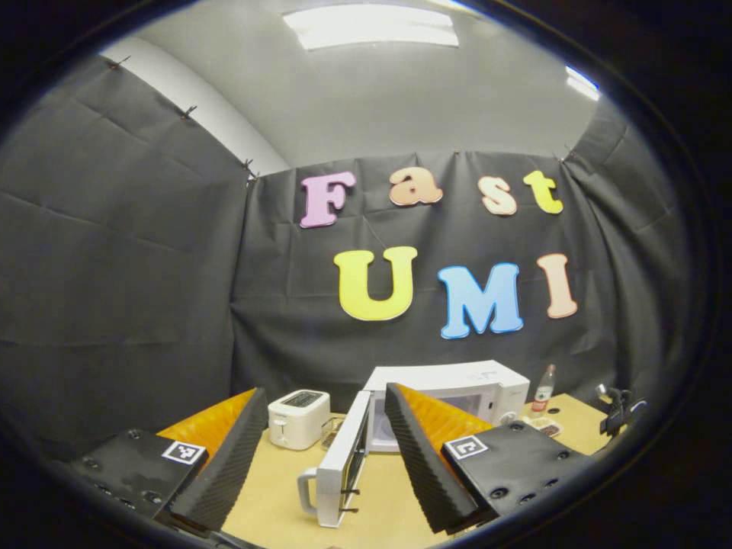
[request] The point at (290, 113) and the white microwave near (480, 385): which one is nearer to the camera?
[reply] white microwave near (480, 385)
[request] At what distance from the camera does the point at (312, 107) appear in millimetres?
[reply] 1885
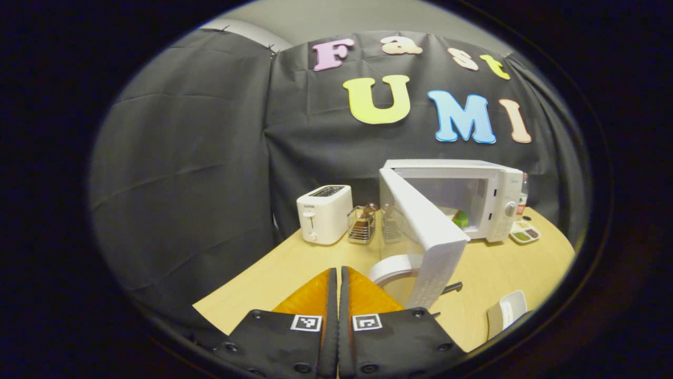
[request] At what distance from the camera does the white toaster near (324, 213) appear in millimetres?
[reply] 515
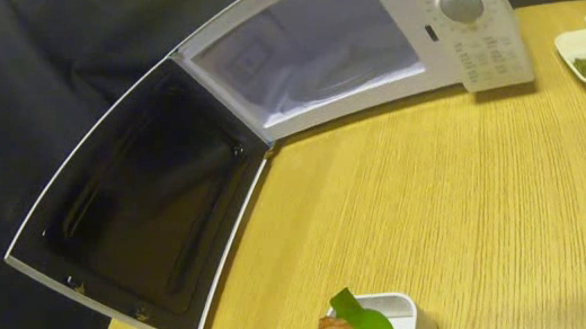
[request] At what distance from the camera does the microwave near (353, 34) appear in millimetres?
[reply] 444
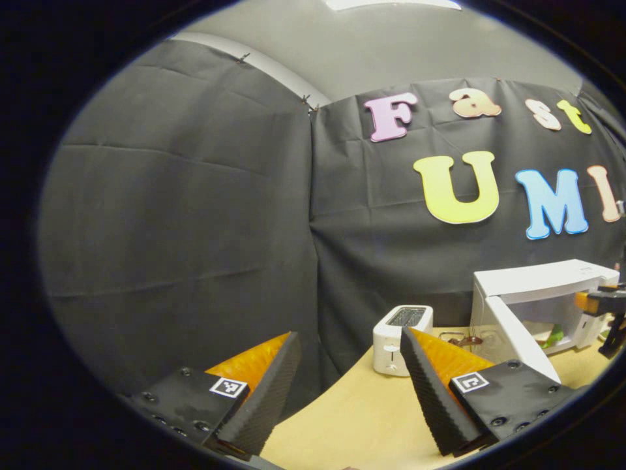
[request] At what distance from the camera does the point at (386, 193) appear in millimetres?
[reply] 816
